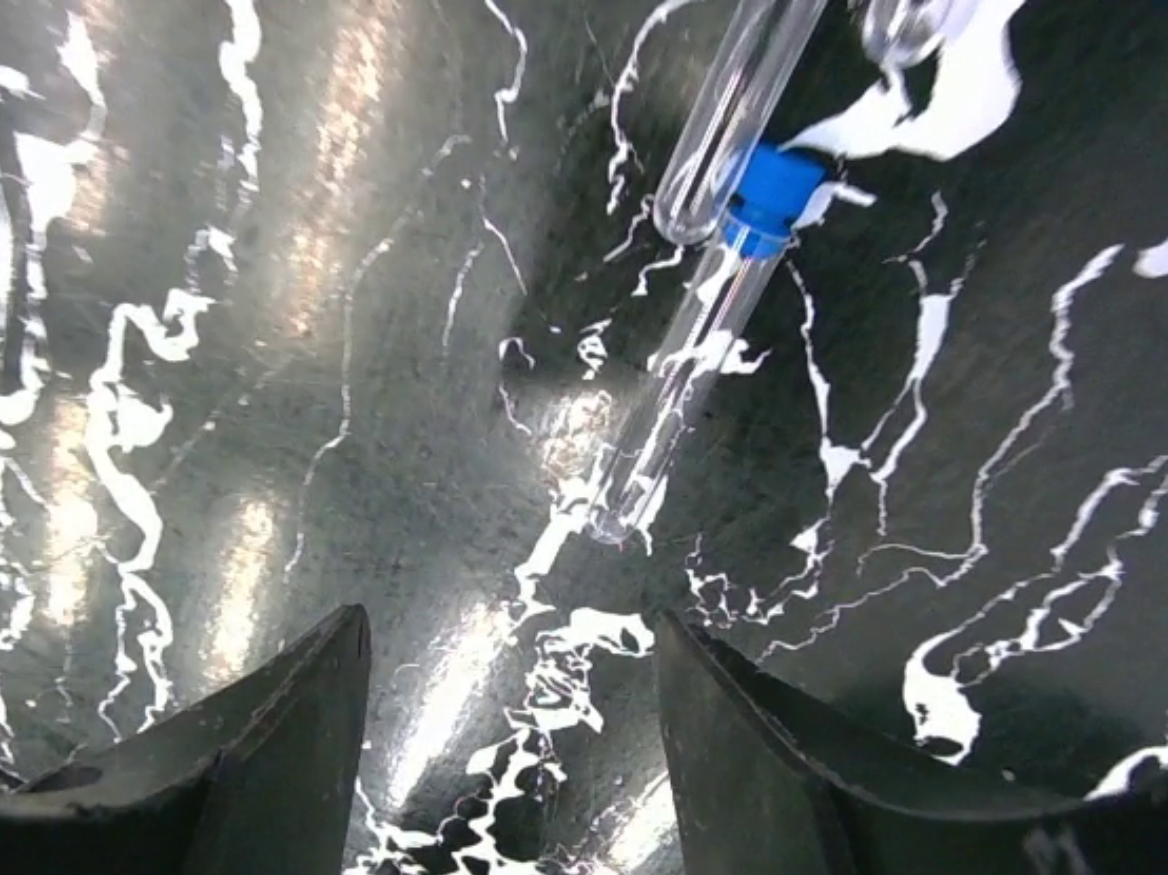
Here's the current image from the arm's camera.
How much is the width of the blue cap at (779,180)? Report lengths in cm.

1.2 centimeters

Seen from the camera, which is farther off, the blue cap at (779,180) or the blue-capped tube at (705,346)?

the blue-capped tube

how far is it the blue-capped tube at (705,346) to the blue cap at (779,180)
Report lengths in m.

0.037 meters

